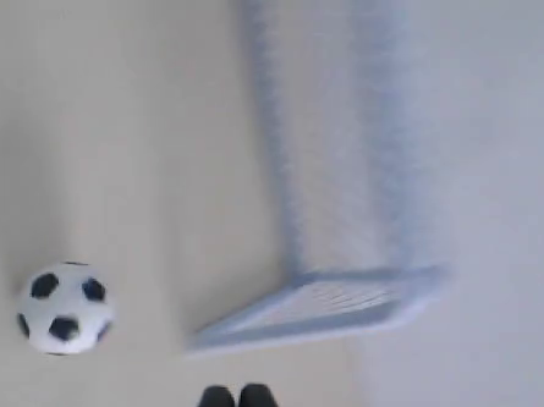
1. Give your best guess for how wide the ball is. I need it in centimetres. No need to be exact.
4 cm.
